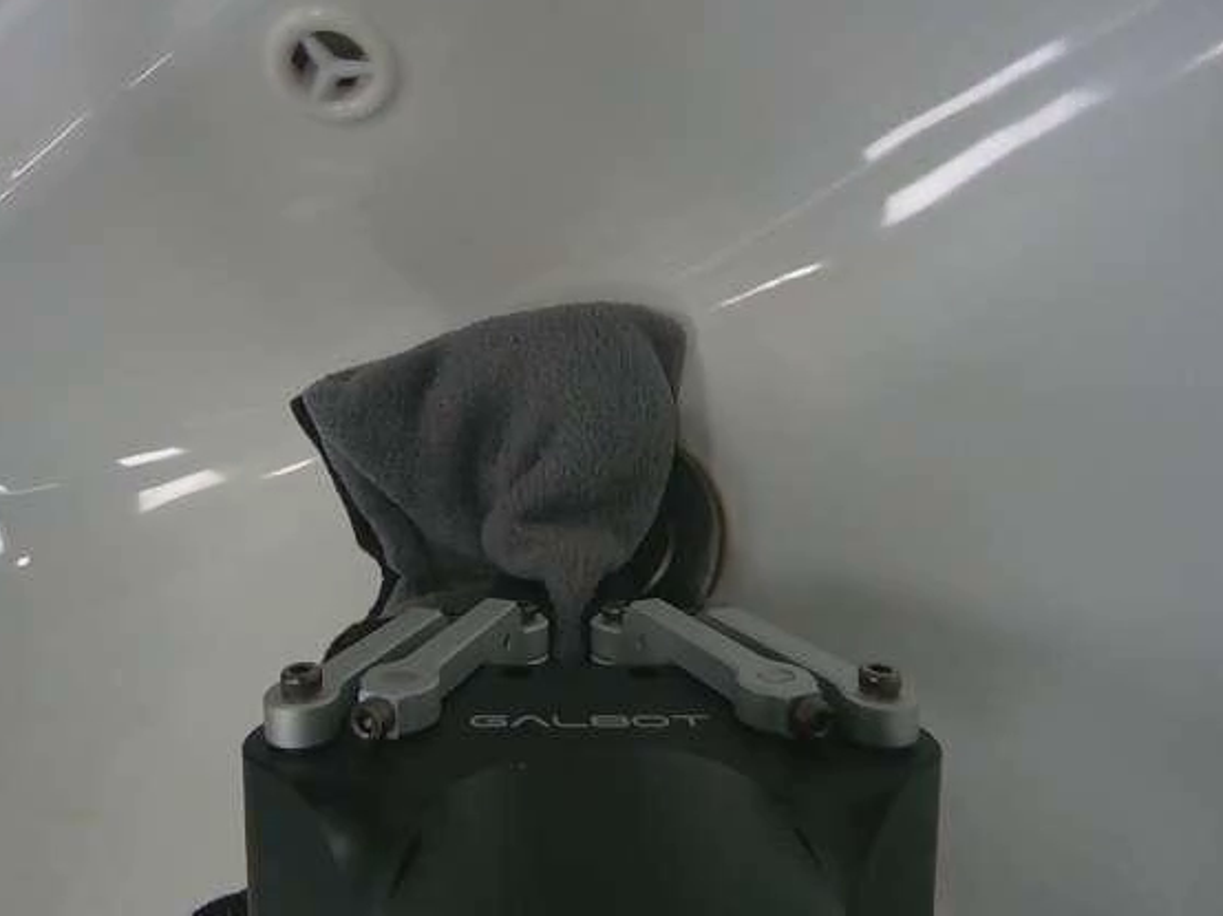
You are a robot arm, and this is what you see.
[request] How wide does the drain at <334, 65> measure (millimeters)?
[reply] 27 millimeters
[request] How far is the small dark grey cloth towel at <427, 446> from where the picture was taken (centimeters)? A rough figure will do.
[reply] 19 centimeters
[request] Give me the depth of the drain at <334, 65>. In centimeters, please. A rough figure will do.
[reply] 20 centimeters
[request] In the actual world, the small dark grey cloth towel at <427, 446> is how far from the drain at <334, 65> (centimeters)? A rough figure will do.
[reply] 9 centimeters
